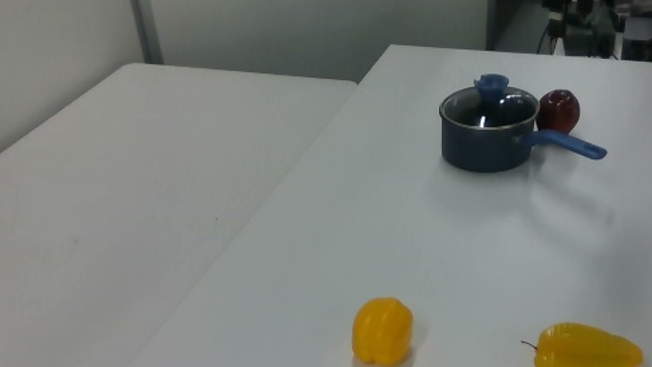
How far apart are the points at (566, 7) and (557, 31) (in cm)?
3.3
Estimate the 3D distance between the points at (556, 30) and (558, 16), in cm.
1.9
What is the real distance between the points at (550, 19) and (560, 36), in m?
0.028
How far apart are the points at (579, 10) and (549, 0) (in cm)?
12.2
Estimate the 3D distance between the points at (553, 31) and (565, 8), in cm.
3.5
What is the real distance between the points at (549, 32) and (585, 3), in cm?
9.9
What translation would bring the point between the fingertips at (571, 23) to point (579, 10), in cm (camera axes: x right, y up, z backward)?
1.9, 2.7, -2.8
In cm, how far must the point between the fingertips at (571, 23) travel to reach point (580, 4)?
4.4
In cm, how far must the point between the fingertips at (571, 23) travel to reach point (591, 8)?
4.4
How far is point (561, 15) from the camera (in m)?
1.042
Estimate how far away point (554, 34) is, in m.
1.060
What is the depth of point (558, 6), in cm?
101.6
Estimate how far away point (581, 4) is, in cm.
112.1
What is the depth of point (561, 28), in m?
1.057
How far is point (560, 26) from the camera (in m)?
1.051
